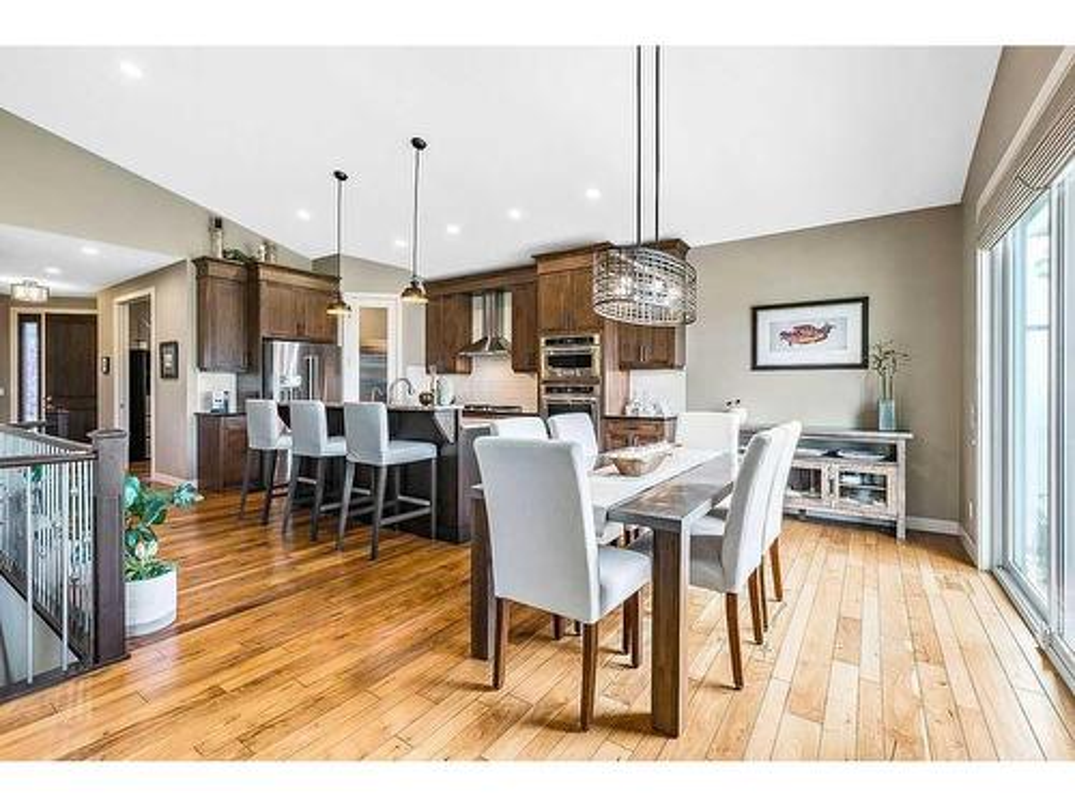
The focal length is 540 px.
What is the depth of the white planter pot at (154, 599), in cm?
244.7
